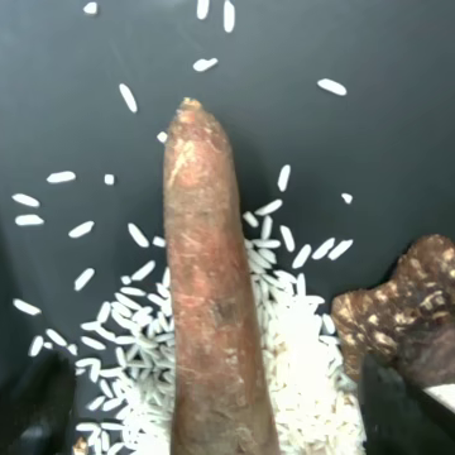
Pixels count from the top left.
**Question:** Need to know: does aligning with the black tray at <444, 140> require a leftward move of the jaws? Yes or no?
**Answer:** no

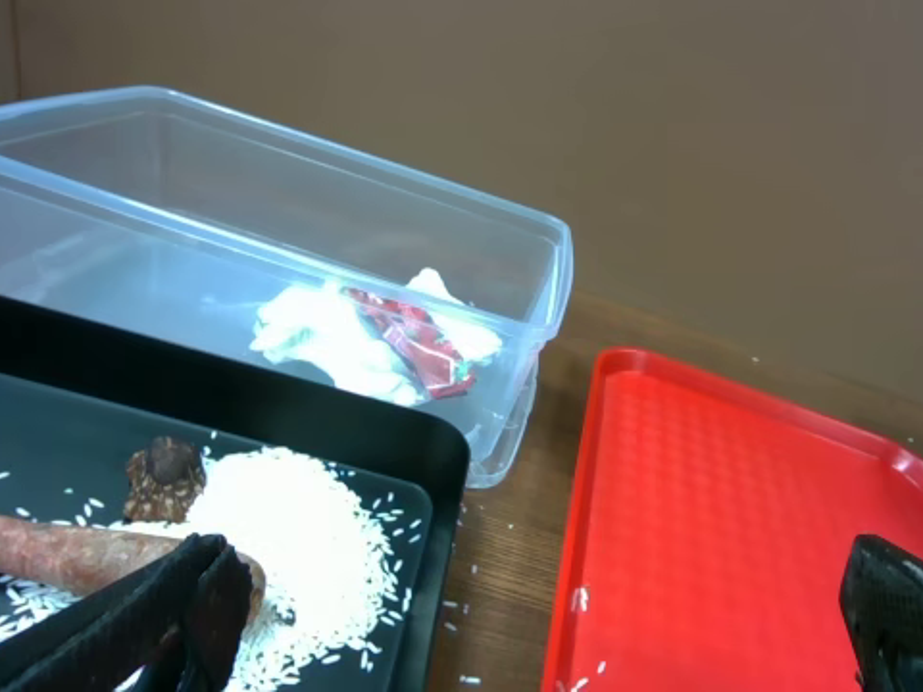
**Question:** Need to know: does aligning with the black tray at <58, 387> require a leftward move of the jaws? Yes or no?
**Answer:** yes

